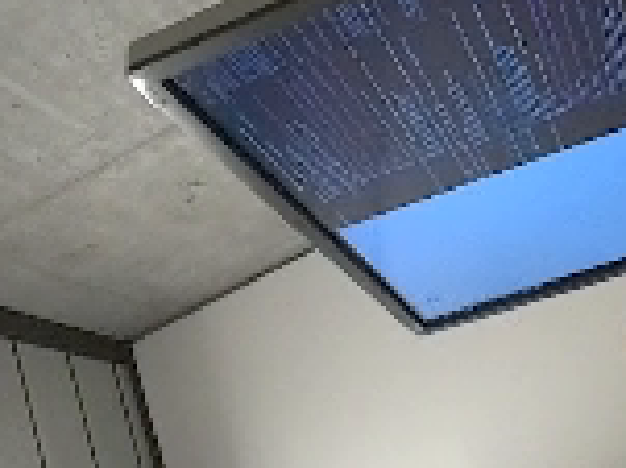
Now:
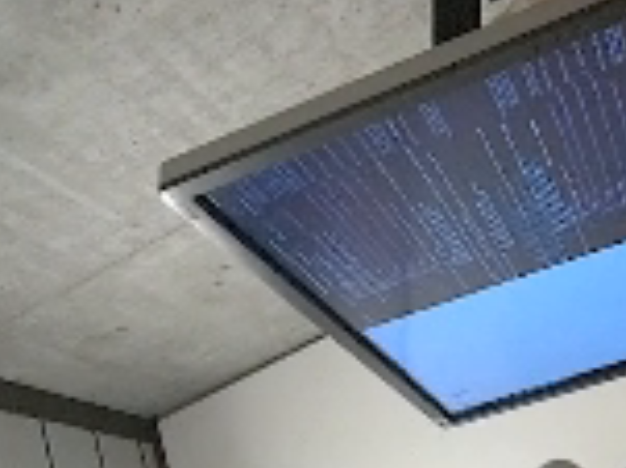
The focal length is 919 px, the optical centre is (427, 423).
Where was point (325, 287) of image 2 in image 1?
[298, 182]
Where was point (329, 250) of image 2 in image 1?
[301, 141]
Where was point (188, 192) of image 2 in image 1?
[155, 75]
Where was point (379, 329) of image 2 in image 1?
[352, 229]
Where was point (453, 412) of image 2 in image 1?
[427, 319]
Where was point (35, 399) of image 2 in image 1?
[8, 320]
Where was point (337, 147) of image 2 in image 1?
[308, 26]
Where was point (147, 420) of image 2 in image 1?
[120, 342]
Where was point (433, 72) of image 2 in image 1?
out of view
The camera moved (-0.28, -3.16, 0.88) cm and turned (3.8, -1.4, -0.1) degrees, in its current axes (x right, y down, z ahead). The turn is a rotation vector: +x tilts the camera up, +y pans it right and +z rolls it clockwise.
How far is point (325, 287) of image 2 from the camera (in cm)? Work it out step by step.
Match in image 1: (298, 182)
Lens distortion: small, but non-square pixels can throw off triangulation
Depth ≈ 83.1 cm
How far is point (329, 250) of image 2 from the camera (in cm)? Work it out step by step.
Match in image 1: (301, 141)
Lens distortion: small, but non-square pixels can throw off triangulation
Depth ≈ 77.3 cm
